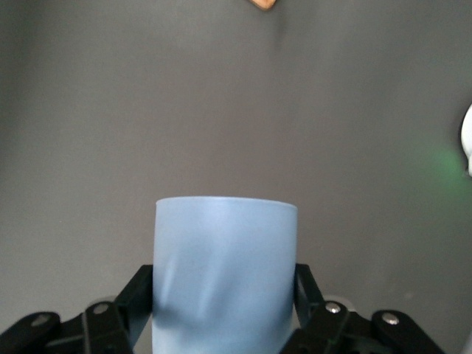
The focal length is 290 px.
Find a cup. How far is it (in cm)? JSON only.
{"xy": [225, 250], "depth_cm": 11.3}
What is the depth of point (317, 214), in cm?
54.5
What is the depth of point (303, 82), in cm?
49.1
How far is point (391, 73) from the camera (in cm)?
48.9
